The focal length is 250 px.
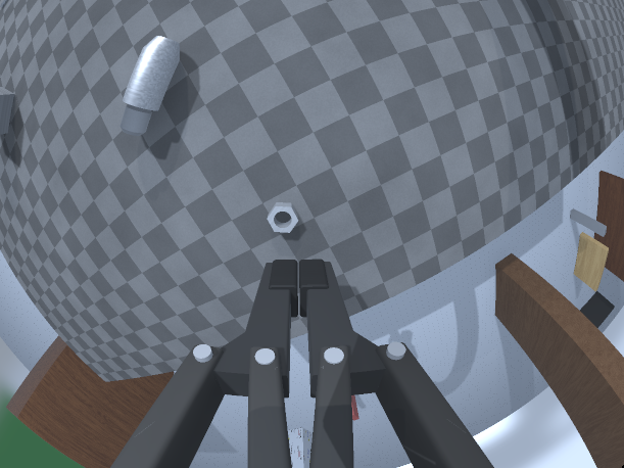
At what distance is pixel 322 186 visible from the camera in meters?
0.118

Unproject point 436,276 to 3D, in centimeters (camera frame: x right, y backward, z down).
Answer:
(51.9, -94.9, 17.7)

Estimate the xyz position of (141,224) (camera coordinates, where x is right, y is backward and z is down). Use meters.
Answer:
(-0.096, -0.119, -0.005)

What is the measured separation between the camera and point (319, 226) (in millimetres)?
126

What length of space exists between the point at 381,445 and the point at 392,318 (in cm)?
191.6

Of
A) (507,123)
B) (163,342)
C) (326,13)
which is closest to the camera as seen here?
(326,13)

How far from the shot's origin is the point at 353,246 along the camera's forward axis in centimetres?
13.2

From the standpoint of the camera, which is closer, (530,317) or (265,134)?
(265,134)

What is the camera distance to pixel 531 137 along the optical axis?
111 mm

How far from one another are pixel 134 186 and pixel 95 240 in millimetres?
56

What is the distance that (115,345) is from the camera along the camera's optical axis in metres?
0.162

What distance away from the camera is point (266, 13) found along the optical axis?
0.082 meters

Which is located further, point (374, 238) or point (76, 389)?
point (76, 389)

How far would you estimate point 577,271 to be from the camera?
104.5 cm

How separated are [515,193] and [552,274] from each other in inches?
66.44

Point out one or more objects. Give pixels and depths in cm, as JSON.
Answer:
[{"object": "plug", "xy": [149, 83], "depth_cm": 7.6}, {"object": "nut", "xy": [283, 225], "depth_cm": 12.1}]

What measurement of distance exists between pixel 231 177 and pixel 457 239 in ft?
0.433

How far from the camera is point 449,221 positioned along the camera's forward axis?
130 millimetres
